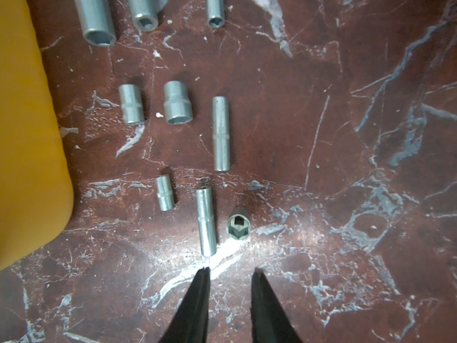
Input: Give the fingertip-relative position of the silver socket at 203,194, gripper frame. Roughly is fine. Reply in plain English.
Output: 19 mm left, 12 mm up and 51 mm forward to reach the silver socket at 203,194.
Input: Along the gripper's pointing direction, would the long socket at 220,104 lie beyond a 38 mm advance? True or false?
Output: True.
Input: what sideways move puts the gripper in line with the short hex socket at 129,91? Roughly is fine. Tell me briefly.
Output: From here, 70 mm left.
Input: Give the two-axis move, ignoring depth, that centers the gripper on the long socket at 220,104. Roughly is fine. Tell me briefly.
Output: 7 mm left and 67 mm up.
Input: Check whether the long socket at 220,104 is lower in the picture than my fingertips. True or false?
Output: False.
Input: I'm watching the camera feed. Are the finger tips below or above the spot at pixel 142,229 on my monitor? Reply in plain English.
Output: The finger tips appear below the spot at pixel 142,229 in the picture.
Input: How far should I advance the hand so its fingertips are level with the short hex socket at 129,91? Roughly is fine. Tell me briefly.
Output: Close to 78 mm.
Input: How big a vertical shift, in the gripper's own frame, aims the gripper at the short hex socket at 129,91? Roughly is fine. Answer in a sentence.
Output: Shift 73 mm up to line up.
